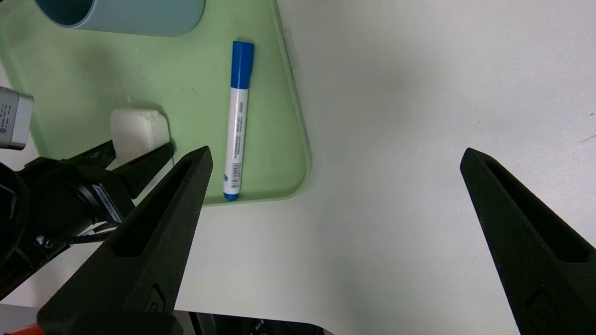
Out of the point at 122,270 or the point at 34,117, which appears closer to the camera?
the point at 122,270

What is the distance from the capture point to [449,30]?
0.721 ft

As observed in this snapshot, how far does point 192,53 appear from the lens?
30.8 cm

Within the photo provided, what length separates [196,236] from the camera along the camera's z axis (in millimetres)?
371

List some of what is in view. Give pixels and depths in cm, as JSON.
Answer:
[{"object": "glossy plastic marker", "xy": [237, 121], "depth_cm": 29.1}]

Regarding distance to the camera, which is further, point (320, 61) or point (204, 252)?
point (204, 252)

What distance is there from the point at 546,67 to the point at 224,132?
0.843 ft

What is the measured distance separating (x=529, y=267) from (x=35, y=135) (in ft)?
1.778

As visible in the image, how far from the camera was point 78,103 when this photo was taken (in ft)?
1.291

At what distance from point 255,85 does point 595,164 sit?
255 millimetres

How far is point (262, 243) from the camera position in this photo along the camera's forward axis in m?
0.334

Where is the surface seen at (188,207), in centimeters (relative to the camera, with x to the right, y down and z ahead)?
(-3.3, 1.2, 9.9)

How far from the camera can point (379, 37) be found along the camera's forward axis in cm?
24.0

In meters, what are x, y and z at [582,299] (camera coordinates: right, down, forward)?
(0.055, 0.025, 0.060)

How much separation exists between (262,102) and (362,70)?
0.304ft

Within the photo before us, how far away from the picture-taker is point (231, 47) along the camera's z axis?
0.290m

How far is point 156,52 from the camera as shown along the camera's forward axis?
326 mm

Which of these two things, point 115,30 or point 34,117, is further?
point 34,117
